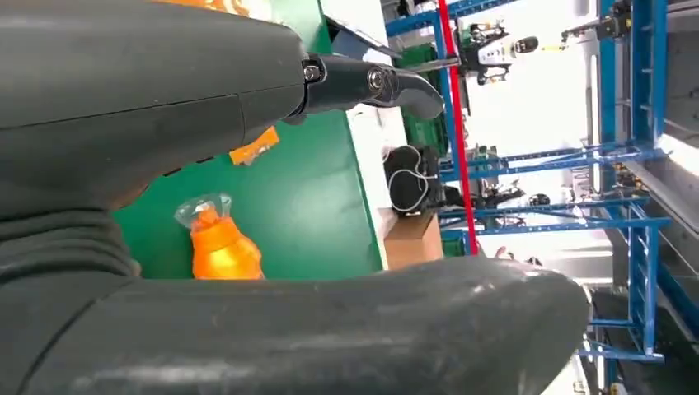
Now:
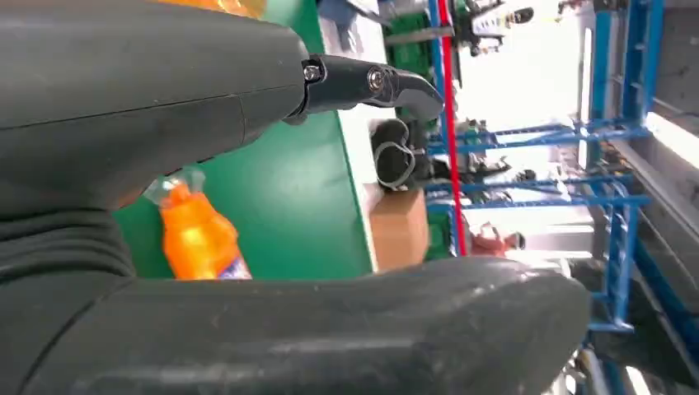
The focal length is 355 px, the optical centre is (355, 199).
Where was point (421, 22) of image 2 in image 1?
[428, 54]
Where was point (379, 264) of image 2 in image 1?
hidden
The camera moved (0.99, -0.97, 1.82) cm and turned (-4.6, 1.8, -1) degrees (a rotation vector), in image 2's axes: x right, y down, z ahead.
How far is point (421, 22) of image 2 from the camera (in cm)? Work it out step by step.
Same point in image 1: (428, 54)
Lens distortion: small
Corrected for the turn = (428, 54) rotated by (4.6, -1.8, 1) degrees = (422, 22)
Shift in x = 422 - 421 = 1 px, too small to triangulate
Depth by eye: about 262.5 cm
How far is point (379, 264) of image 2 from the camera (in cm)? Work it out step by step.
Same point in image 1: hidden, so can't triangulate
Depth by eye: about 111.0 cm
